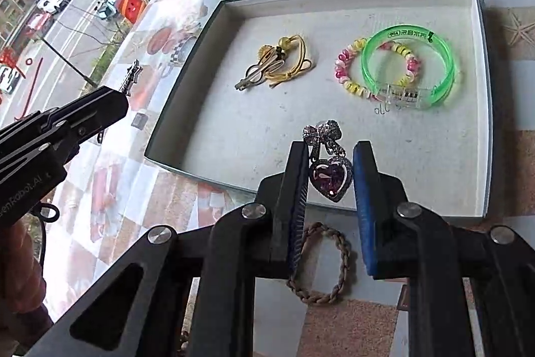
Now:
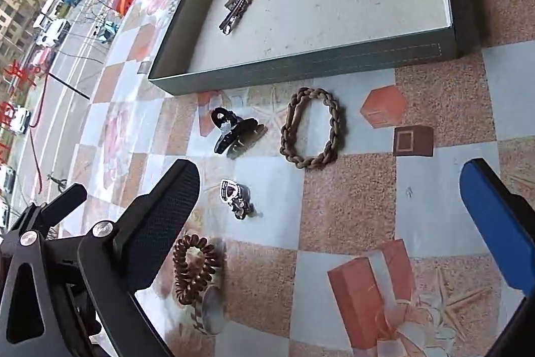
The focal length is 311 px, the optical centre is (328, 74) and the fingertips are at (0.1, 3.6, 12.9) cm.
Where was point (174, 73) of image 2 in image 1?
[171, 159]
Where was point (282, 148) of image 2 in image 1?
[288, 281]
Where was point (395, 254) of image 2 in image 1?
out of view
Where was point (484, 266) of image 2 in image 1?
out of view
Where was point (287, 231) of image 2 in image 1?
[285, 349]
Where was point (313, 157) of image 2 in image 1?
[319, 296]
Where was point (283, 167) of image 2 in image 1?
[287, 293]
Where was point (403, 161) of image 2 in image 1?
[404, 316]
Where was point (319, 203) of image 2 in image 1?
[319, 334]
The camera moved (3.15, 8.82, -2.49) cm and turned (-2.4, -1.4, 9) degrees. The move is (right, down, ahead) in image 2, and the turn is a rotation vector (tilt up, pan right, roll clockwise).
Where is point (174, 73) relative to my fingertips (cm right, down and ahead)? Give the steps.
Match in image 1: (171, 159)
Lens distortion: too large to triangulate
Depth ≈ 31.6 cm
Right of the camera ≈ -17.1 cm
Down from the camera ≈ -0.1 cm
Offset = (right, down, depth) - fingertips = (-17.1, -0.1, 31.6) - (0.1, 3.6, 12.9) = (-17.2, -3.7, 18.7) cm
Between the fingers? no
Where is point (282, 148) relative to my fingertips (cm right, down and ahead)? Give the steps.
Match in image 1: (288, 281)
Lens distortion: too large to triangulate
Depth ≈ 21.8 cm
Right of the camera ≈ -3.4 cm
Down from the camera ≈ 5.3 cm
Offset = (right, down, depth) - fingertips = (-3.4, 5.3, 21.8) - (0.1, 3.6, 12.9) = (-3.5, 1.7, 8.9) cm
Between the fingers? no
